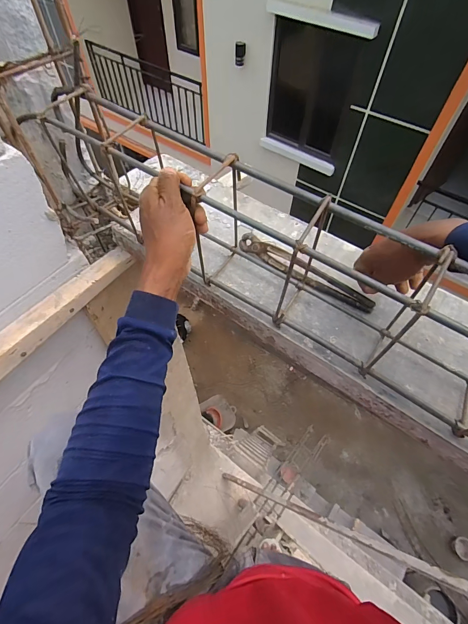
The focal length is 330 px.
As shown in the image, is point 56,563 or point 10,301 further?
point 10,301

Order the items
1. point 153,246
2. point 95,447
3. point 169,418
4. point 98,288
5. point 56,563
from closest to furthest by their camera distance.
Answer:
point 56,563 < point 95,447 < point 153,246 < point 98,288 < point 169,418

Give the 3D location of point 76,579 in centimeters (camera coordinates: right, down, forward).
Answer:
(-11.8, 20.0, 24.3)

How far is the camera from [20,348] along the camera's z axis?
55.0cm

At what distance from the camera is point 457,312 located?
1.708 feet

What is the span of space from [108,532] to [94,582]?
3.6 centimetres

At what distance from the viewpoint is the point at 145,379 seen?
342 millimetres

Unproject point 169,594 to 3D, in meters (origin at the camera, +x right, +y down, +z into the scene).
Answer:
(-0.088, 0.385, 0.443)

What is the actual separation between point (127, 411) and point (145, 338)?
76 mm

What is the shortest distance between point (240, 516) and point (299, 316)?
2263 millimetres

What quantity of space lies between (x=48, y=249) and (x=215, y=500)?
7.777ft

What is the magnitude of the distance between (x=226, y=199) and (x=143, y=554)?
0.60 m

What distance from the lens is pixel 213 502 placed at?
2.37 m

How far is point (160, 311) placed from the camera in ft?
1.16

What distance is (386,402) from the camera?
1.455 ft

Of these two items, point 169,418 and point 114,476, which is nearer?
point 114,476

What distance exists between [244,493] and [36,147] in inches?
92.40

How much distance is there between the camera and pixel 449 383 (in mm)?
453

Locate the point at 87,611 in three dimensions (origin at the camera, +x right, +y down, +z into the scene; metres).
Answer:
(-0.104, 0.212, 0.231)

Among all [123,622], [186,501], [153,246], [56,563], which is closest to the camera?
[56,563]

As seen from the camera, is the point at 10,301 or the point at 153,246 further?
the point at 10,301

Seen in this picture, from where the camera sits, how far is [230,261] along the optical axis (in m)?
0.57

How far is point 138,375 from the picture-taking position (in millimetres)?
336
